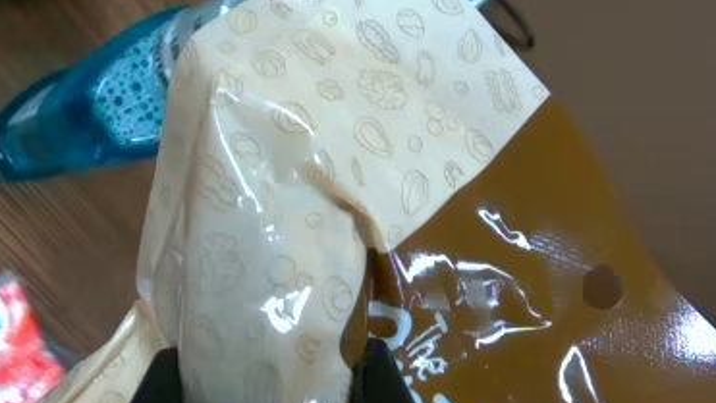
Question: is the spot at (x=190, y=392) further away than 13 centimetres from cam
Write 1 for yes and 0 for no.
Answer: 0

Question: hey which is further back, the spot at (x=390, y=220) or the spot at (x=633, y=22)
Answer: The spot at (x=633, y=22).

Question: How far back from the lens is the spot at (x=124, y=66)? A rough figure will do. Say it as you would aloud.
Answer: Sixteen centimetres.

